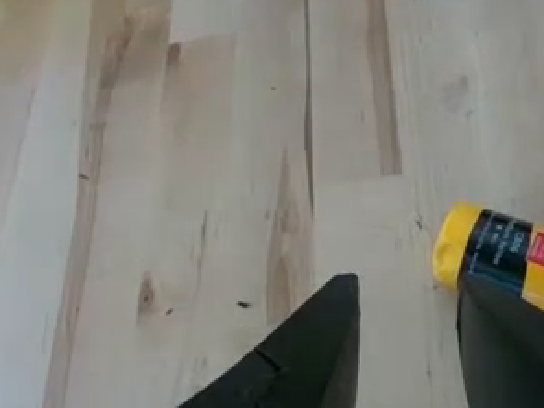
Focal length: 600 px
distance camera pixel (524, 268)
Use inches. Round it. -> 8
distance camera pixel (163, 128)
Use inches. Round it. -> 13
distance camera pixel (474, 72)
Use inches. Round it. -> 11
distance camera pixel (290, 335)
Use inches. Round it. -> 3
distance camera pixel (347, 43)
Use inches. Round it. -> 12
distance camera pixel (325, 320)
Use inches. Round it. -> 3
